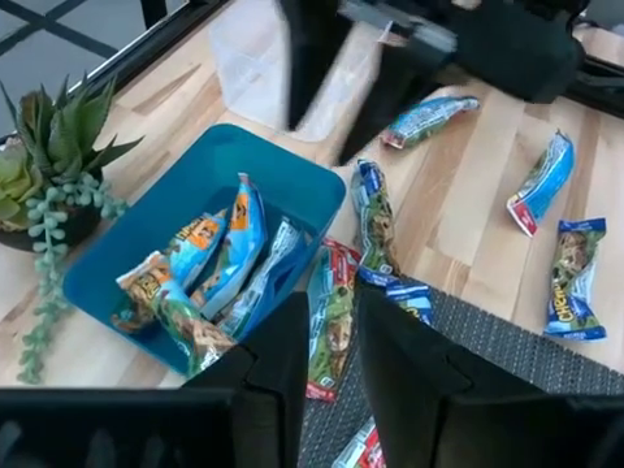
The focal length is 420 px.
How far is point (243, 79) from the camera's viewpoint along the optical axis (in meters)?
0.471

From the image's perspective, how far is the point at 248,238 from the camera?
0.344 m

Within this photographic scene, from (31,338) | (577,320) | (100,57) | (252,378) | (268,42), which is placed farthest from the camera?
(100,57)

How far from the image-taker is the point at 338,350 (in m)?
0.303

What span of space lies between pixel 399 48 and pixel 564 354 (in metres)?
0.291

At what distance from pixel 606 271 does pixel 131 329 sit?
41.6 cm

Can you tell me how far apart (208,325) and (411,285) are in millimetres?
174

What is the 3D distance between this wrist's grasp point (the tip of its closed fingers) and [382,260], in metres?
0.247

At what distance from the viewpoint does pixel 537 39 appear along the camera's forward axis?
160mm

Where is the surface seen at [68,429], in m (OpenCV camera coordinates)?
(-0.020, 0.016, 0.034)

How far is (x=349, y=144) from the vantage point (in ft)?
0.776

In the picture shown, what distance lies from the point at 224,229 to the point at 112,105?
0.677ft

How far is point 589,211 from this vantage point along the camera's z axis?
0.433 meters

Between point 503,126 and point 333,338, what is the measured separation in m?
0.339

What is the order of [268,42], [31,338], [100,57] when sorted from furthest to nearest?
[100,57], [268,42], [31,338]

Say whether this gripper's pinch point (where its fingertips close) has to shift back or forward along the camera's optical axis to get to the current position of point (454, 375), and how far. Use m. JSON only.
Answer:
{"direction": "back", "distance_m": 0.046}

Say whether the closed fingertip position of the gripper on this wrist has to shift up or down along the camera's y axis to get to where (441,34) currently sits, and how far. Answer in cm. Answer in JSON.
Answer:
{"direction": "up", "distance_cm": 10.9}

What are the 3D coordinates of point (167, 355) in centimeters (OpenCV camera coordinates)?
(-10.6, 8.9, 30.2)

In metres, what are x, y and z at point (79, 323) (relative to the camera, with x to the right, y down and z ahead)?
(-0.178, 0.068, 0.314)

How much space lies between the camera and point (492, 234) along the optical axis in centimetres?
40.4

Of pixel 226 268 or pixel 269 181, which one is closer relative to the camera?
pixel 226 268

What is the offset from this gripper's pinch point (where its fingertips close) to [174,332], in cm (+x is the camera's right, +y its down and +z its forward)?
(-9.4, 4.2, 15.4)

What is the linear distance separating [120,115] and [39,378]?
270mm

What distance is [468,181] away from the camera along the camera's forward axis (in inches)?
17.22

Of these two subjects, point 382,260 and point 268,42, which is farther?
point 268,42

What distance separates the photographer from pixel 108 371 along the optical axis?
29.8cm

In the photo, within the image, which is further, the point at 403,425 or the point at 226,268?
the point at 226,268
